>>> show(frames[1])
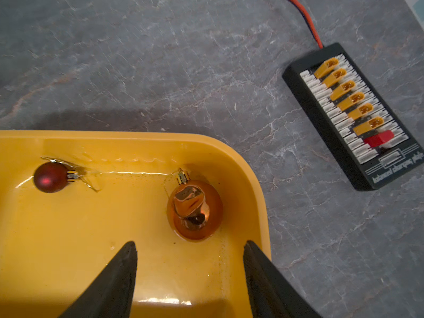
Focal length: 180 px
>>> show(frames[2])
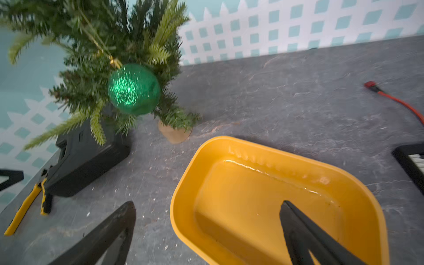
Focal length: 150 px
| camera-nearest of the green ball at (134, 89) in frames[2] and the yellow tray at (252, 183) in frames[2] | green ball |
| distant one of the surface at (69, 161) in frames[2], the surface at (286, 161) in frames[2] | surface at (69, 161) in frames[2] |
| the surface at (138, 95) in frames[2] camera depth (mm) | 170 |
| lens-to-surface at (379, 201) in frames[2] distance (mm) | 211 |
